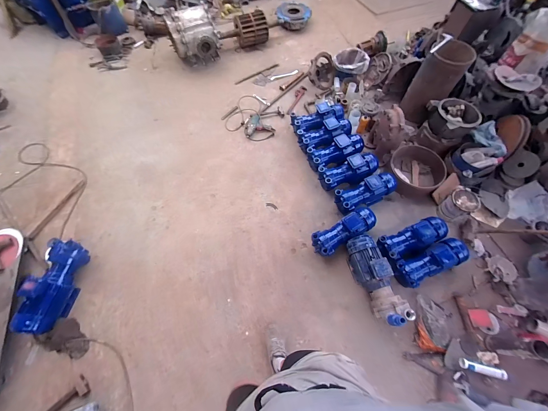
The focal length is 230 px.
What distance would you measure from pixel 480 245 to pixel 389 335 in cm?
101.6

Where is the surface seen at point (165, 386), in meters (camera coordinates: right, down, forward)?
(-0.640, 1.067, 1.363)

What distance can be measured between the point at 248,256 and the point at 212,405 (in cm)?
88.6

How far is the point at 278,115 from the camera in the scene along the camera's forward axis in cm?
237.8

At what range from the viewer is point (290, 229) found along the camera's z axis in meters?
1.806

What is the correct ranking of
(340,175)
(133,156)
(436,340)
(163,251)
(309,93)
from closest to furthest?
(436,340) < (163,251) < (340,175) < (133,156) < (309,93)

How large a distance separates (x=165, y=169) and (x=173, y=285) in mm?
998

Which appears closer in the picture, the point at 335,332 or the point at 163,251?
the point at 335,332

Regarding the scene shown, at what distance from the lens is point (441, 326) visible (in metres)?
1.419

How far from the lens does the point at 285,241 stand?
1.761 m

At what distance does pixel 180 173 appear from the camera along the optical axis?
2014 mm

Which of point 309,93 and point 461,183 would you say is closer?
point 461,183

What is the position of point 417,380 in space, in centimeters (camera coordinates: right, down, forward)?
(85.8, 104.5, 138.5)

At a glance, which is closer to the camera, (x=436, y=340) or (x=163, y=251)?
(x=436, y=340)

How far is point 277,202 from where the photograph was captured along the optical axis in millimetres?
1872

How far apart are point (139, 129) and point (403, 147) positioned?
8.312 ft

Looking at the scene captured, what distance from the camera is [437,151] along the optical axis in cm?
204.7

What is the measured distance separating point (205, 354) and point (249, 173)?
4.600 feet

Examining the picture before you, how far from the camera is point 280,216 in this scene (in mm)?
1840

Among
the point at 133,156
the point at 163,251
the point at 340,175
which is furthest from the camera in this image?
the point at 133,156

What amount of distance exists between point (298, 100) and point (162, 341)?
2.464 m

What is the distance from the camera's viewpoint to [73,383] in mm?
1354

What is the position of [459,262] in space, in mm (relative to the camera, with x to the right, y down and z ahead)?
(1245, 385, 1560)
